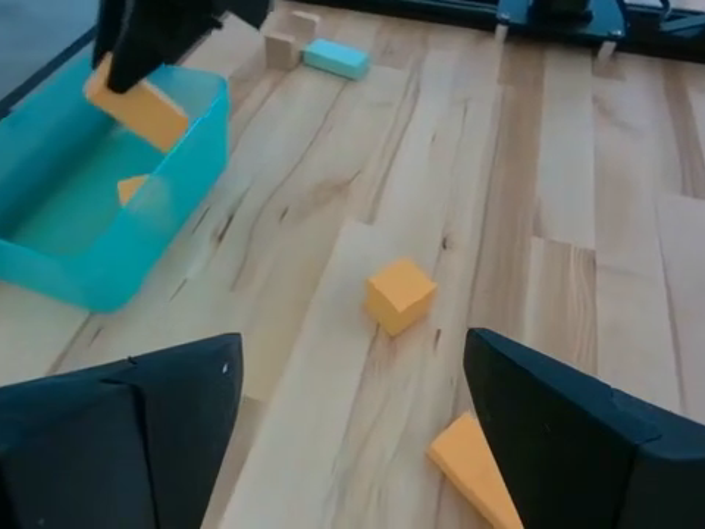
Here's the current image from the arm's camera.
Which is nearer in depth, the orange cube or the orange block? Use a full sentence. Comparing the orange cube and the orange block, the smaller distance from the camera belongs to the orange block.
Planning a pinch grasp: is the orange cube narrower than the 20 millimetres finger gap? no
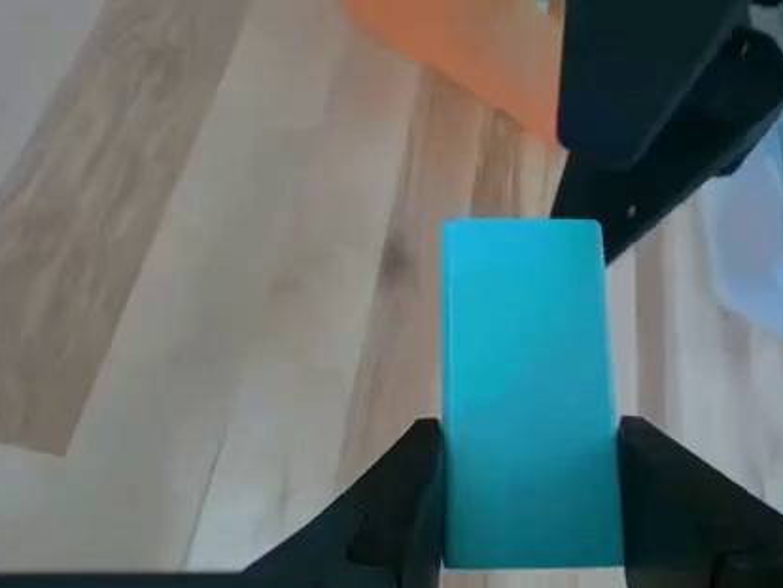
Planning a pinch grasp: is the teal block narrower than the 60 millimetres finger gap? yes
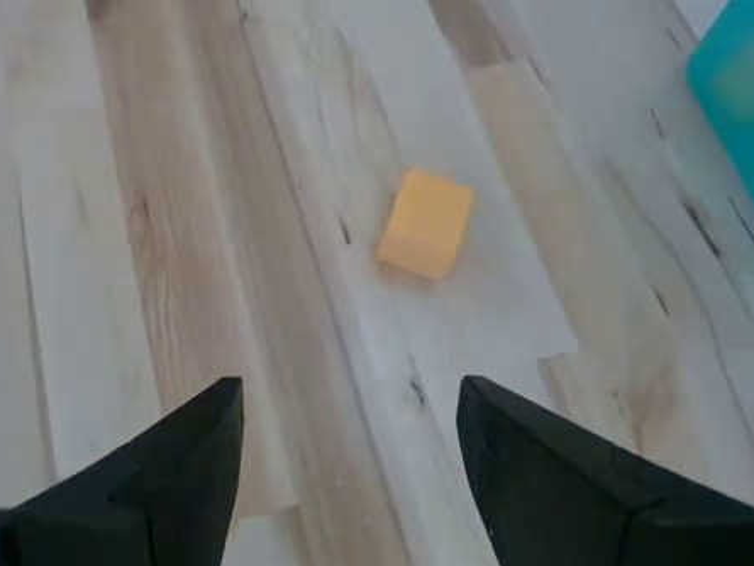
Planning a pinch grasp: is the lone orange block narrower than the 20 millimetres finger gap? no
